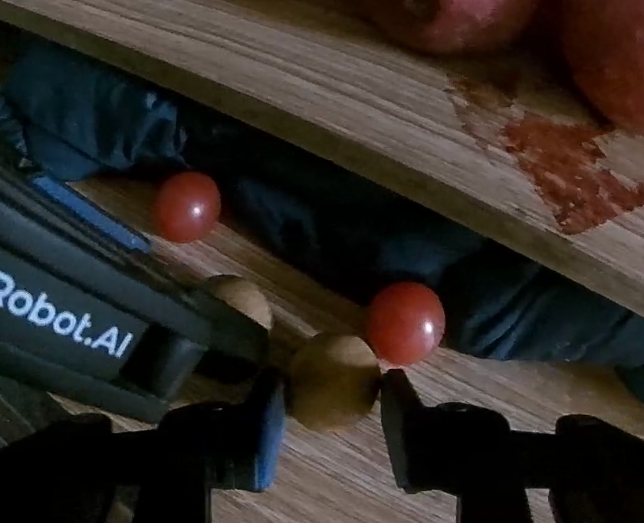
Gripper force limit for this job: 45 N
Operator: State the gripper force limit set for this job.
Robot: 45 N
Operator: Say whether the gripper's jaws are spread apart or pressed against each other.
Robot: spread apart
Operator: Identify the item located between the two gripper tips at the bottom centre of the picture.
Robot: a round brown fruit or vegetable
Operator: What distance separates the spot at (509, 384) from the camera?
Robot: 17.8 cm, roughly.
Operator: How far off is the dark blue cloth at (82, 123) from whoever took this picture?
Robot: It's roughly 19.5 cm from the lens.
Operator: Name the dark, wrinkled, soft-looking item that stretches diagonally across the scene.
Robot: dark blue fabric
